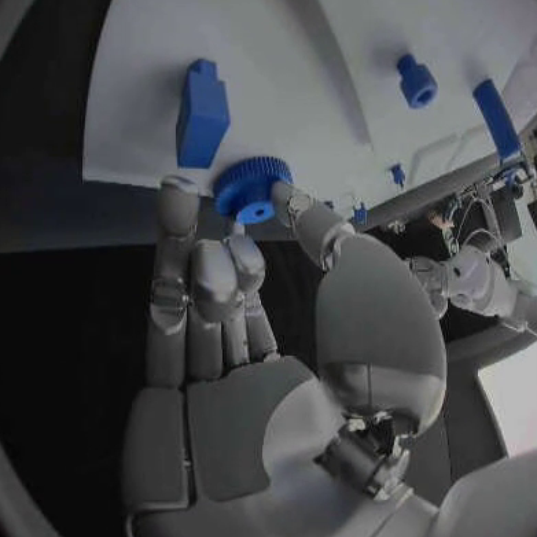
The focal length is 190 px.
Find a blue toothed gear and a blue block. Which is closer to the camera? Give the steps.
Blue toothed gear: pixel (243, 191), depth ~ 12.8 cm
Blue block: pixel (203, 118), depth ~ 4.5 cm
Depths: 4.5 < 12.8
Closer: blue block
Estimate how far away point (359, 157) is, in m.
0.147
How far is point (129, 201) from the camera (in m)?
0.118
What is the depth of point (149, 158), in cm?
8.1
